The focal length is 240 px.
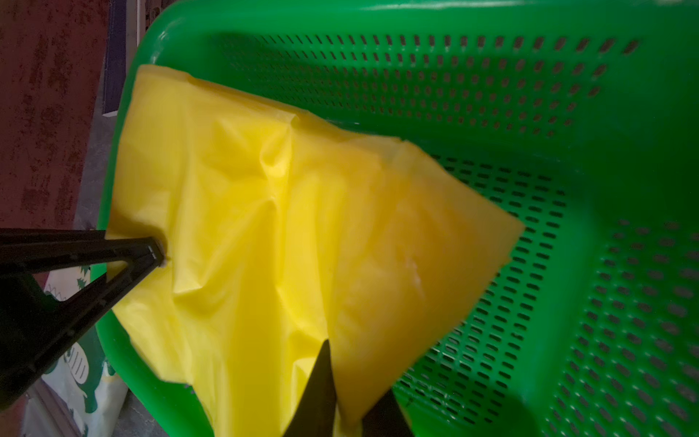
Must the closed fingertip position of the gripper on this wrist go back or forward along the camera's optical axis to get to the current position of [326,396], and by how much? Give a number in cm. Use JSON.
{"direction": "back", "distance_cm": 2.9}

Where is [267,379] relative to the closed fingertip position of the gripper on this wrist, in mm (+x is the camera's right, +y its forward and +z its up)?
(-38, 23, -23)

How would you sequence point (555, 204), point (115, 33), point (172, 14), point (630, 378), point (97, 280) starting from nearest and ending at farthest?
point (630, 378), point (97, 280), point (555, 204), point (172, 14), point (115, 33)

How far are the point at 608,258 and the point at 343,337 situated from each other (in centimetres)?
16.0

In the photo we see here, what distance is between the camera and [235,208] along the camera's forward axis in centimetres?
12.5

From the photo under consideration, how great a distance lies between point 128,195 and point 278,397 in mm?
136

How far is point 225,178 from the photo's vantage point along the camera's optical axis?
0.407 feet

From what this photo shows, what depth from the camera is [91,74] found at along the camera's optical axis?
0.468 m

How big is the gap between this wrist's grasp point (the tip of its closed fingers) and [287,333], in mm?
34

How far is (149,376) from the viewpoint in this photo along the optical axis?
0.601 feet

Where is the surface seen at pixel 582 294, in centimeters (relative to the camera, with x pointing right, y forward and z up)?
(14.1, 14.5, -4.4)

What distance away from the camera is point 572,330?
0.477ft

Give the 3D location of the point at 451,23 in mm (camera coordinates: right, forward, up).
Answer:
(48, 109, 80)

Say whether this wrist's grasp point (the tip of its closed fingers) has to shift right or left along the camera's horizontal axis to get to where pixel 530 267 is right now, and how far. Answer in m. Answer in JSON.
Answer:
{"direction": "right", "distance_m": 0.123}

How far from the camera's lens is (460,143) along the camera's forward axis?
0.182 meters

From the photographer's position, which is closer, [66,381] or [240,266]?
[240,266]

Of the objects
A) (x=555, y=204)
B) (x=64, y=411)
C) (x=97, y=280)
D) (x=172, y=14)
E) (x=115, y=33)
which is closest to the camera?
(x=97, y=280)

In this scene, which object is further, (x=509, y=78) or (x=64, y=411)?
(x=64, y=411)

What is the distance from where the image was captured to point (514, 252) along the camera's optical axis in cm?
16.7

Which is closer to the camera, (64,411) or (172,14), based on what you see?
(172,14)

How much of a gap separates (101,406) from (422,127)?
19.32 inches

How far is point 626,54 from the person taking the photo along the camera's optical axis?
0.094m

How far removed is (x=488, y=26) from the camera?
0.344 feet

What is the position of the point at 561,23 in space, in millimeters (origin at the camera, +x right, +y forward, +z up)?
(83, 93, 69)

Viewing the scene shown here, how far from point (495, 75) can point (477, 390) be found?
0.188 m

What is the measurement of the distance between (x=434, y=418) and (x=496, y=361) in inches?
2.42

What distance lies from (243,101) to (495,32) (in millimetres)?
117
